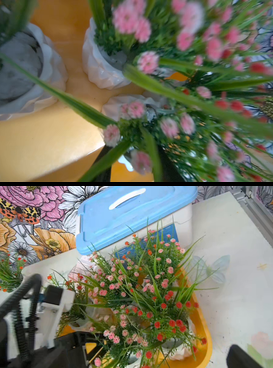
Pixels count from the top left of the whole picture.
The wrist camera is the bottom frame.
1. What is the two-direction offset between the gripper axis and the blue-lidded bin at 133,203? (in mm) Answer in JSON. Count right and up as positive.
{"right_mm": -33, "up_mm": 31}
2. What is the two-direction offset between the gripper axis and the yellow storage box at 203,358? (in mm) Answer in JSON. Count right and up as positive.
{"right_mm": 97, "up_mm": -168}
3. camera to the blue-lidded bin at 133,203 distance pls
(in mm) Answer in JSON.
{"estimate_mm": 396}
